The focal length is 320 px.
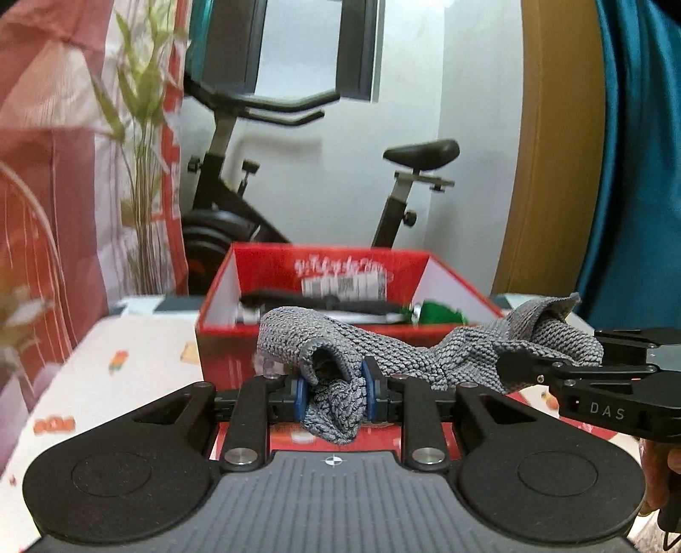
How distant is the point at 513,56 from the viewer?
0.60 m

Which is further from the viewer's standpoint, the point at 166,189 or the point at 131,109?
the point at 166,189

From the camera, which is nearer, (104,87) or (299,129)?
(104,87)

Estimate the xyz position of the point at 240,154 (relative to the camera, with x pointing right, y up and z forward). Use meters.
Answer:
(-0.351, 0.490, 1.080)

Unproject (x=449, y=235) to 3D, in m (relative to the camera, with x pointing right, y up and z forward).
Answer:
(0.419, 0.186, 1.099)

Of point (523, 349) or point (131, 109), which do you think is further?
point (131, 109)

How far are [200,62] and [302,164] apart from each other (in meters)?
0.71

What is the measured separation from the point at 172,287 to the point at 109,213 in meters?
0.32

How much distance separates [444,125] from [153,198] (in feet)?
3.44

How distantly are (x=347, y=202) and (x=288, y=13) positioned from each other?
0.90 meters

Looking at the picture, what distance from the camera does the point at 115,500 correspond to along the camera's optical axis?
0.04 m

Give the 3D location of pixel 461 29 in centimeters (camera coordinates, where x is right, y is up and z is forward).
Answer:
(47.3, 96.0, 82.6)

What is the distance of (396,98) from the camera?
3.490 feet

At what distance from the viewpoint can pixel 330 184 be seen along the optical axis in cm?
116.5

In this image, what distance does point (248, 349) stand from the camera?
0.25 m

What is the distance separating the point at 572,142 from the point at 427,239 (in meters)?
0.74

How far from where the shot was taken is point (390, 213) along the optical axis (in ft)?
3.17

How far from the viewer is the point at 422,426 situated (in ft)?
0.23

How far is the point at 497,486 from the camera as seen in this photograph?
4.5cm

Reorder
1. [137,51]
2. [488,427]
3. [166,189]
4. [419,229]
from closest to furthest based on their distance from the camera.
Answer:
[488,427] → [137,51] → [166,189] → [419,229]

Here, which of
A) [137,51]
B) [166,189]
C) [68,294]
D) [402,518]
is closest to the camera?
[402,518]

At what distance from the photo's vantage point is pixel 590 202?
684mm

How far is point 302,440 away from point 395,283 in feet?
0.93
